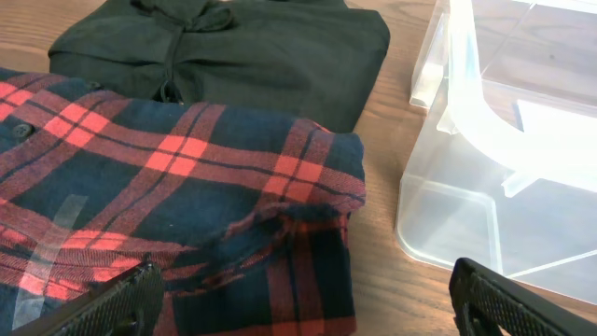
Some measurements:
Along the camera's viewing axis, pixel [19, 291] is 6in out.
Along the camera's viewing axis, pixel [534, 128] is 12in out.
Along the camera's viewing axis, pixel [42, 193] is 7in out.
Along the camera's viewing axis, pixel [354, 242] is 9in out.
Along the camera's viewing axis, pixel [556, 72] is 13in out.
